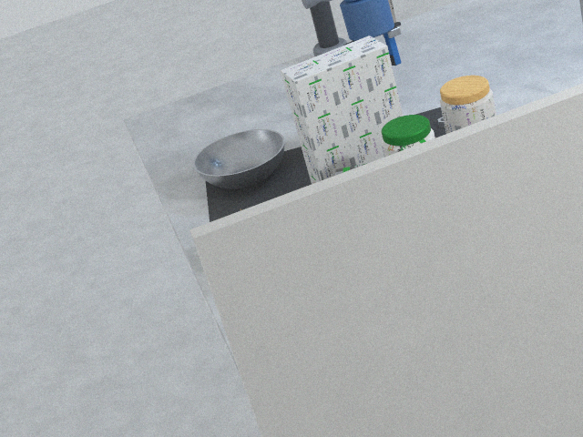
[request] Need the farther of the box at pixel [342, 106] and the spot at [199, 4] from the camera.
[reply] spot at [199, 4]
[request] Please compute the straight-line distance between the spot at [506, 74] and the spot at [368, 121]. Give it in cm. Number only.
[reply] 40
[request] Which is closest to the camera between the bowl at pixel [240, 158] and the spot at [337, 375]?
[reply] spot at [337, 375]
[request] Looking at this photo, would you say the spot at [506, 74] is nearer to the camera than the spot at [368, 121]?
[reply] No.
[request] Looking at this photo, what's the depth of the spot at [466, 114]? Give it in cm. Number only.
[reply] 168
[request] So how far away from us is the spot at [536, 299] in this picture? Give it in cm. Number only.
[reply] 123
[request] 500cm — is the spot at [253, 138] closer than that to the camera?
[reply] Yes.
